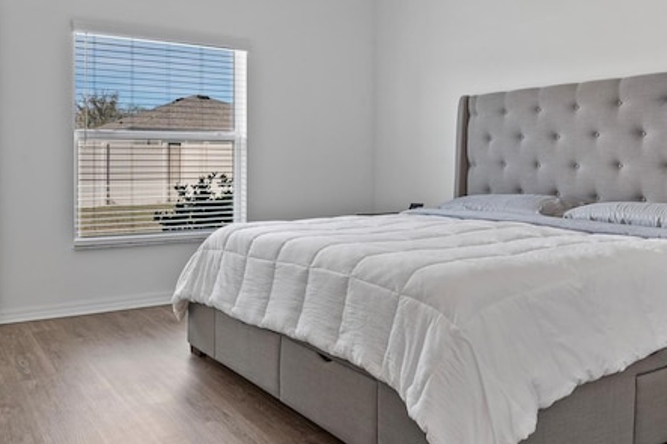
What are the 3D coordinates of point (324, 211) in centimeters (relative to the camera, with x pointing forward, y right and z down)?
(509, -7, -9)

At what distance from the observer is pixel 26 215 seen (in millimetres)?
3855

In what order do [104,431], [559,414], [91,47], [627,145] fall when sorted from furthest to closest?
1. [91,47]
2. [627,145]
3. [104,431]
4. [559,414]

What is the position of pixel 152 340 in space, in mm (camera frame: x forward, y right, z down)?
(3504, -999, 654)

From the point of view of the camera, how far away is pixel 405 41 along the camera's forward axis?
16.1 ft

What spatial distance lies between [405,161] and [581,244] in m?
2.70

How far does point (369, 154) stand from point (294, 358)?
10.3ft

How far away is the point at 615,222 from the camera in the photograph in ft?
9.91

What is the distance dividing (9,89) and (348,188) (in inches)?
103

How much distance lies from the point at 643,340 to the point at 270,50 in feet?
11.3

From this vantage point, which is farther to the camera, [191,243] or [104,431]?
[191,243]

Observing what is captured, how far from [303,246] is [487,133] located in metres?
2.14

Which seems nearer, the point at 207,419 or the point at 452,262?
the point at 452,262

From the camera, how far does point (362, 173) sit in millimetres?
5271

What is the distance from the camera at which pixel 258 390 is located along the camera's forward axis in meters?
2.78

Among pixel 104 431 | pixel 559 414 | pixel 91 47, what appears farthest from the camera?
pixel 91 47

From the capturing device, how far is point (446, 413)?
1651 mm

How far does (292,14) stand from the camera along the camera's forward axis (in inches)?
189

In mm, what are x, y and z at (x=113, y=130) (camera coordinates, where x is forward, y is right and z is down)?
(4100, -1450, -606)

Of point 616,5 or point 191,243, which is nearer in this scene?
point 616,5

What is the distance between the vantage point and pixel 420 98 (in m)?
4.81

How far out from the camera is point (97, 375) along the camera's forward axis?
2938 mm

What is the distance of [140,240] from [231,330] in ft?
5.55
